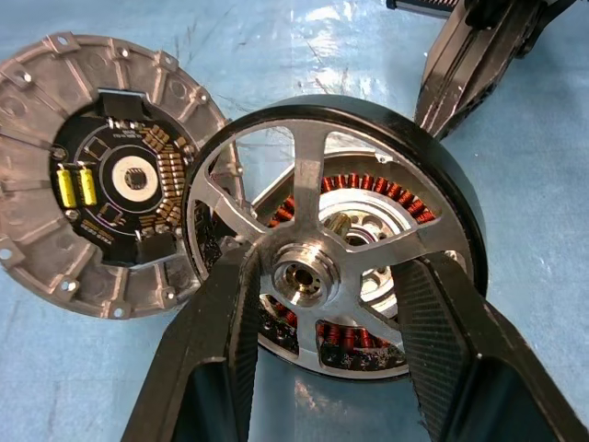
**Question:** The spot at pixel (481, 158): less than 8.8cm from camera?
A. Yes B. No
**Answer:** B. No

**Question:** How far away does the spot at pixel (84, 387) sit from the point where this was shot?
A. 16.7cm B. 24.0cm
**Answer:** A. 16.7cm

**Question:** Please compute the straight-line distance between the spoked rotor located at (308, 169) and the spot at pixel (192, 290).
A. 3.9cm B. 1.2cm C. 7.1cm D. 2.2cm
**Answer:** C. 7.1cm

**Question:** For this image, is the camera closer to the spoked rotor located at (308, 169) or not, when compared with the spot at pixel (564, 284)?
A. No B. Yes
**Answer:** B. Yes

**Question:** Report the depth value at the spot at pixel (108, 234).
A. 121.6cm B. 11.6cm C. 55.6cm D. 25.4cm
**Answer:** B. 11.6cm

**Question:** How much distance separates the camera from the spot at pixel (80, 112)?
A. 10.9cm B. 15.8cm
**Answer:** A. 10.9cm

